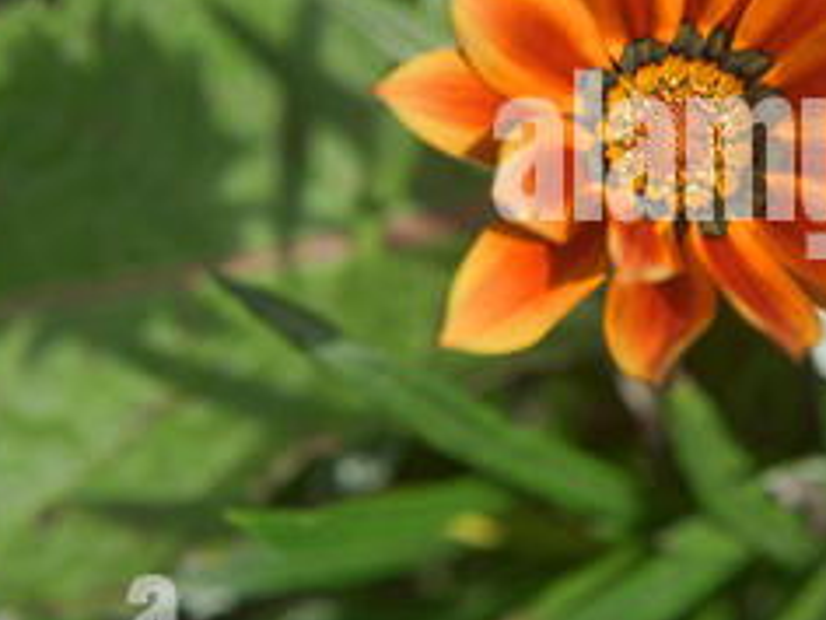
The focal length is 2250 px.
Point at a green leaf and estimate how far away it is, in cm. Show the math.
Location: (449, 415)
Edge pixels: (218, 278), (635, 513)
Size in the image = √((635 - 218)² + (513 - 278)²) = 479 px
Physical size ≈ 6.2 cm
Distance from the camera = focal length × physical size / size in the image = 2250 × 6.2 / 479 = 29.1 cm
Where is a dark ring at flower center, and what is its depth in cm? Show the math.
Location: (687, 127)
Edge pixels: (680, 29), (705, 232)
Size in the image = √((705 - 680)² + (232 - 29)²) = 205 px
Physical size ≈ 2.3 cm
Distance from the camera = focal length × physical size / size in the image = 2250 × 2.3 / 205 = 25.2 cm
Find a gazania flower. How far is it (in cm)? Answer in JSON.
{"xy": [708, 40], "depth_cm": 25.8}
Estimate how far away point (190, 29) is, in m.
0.324
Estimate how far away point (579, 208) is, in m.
0.242
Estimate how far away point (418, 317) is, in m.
0.332
